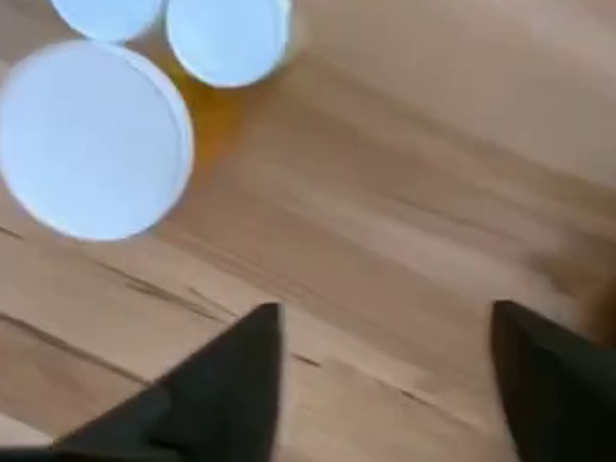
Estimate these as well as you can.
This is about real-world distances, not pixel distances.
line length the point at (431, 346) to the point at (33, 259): 14.5 cm
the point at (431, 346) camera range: 20.7 cm
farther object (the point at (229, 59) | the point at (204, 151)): the point at (204, 151)
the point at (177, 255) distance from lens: 20.8 cm
